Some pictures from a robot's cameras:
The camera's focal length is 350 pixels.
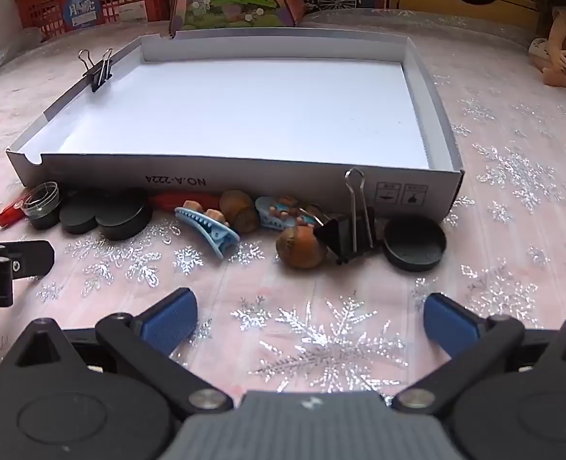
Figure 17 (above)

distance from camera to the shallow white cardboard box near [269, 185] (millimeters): 189
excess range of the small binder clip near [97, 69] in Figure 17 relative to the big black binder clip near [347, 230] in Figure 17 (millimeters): 123
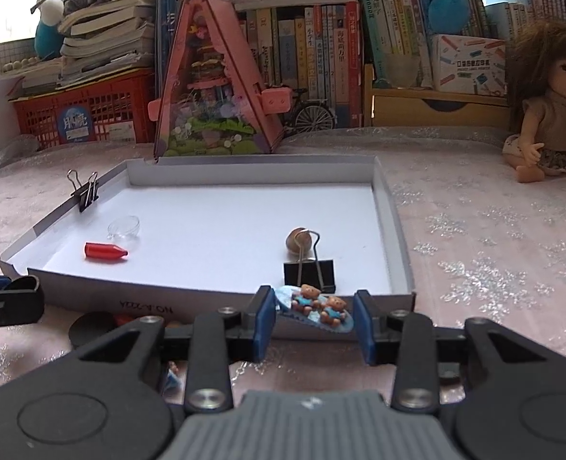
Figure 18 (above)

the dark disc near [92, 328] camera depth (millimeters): 198
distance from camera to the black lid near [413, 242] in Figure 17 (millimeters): 172
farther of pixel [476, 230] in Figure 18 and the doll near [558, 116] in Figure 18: doll near [558, 116] in Figure 18
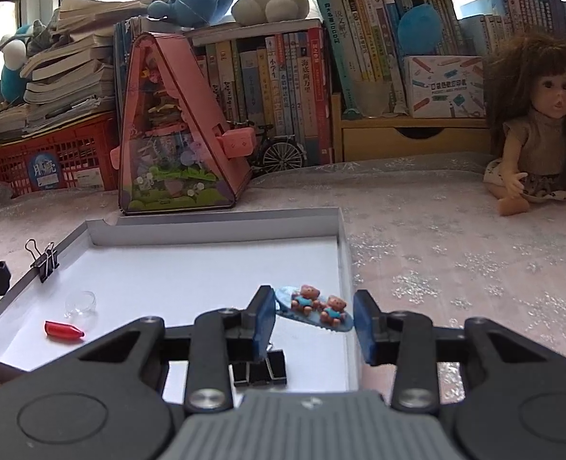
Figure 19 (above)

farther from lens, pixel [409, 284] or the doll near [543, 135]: doll near [543, 135]
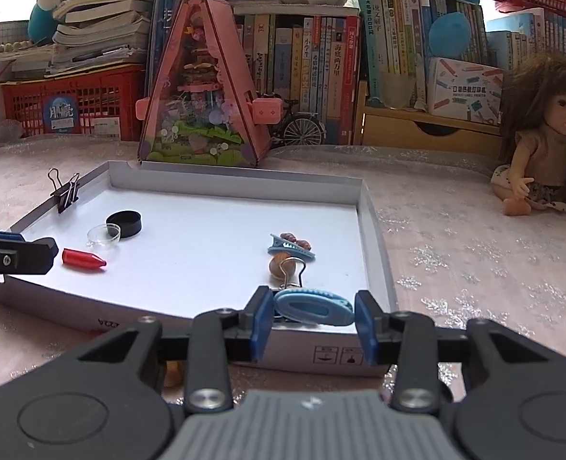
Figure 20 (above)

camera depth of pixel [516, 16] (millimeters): 452
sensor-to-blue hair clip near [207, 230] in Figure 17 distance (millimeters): 178
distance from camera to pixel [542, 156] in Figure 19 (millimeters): 377
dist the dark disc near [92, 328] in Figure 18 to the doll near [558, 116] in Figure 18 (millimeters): 584
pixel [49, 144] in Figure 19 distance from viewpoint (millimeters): 570
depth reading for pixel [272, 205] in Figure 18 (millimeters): 349
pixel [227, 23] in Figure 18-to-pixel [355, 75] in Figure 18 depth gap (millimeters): 88
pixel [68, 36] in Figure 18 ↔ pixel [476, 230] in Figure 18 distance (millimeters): 757
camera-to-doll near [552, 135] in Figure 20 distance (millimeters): 391
